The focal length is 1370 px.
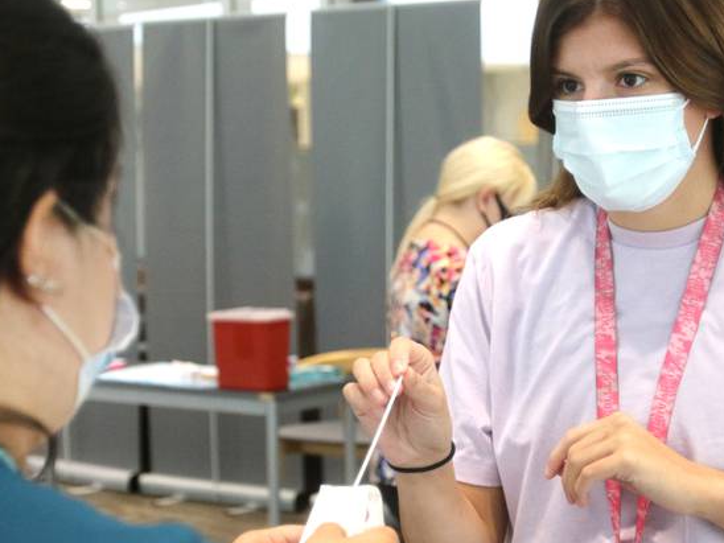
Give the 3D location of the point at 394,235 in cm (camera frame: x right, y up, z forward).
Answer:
(15, 16, 623)

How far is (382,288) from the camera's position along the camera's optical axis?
6.30m

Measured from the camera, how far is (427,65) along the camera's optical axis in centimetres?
612

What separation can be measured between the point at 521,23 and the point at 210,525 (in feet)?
9.00

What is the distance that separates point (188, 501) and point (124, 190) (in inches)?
65.3

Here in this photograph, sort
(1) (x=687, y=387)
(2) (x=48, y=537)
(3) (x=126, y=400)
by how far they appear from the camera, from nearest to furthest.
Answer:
1. (2) (x=48, y=537)
2. (1) (x=687, y=387)
3. (3) (x=126, y=400)

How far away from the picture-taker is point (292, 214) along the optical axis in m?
6.59

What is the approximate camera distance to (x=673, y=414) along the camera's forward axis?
4.93ft

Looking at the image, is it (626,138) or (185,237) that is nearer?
(626,138)

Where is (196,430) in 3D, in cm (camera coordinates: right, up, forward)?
(-85, -81, 698)

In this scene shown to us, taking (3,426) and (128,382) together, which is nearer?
(3,426)

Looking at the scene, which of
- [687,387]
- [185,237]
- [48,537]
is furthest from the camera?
[185,237]

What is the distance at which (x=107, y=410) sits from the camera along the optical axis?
726cm

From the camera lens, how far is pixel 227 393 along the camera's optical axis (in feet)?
17.5

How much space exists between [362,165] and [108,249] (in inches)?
213

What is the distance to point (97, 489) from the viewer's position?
7.32 metres

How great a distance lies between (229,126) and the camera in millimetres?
6767

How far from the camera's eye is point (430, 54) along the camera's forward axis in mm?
6113

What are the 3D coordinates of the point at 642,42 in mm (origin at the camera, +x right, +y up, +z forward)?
(314, 255, 1537)

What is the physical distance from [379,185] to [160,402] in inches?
58.9

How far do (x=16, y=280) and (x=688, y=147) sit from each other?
0.97 m

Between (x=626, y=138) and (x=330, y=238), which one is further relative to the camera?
(x=330, y=238)

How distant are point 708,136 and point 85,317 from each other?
0.95 metres
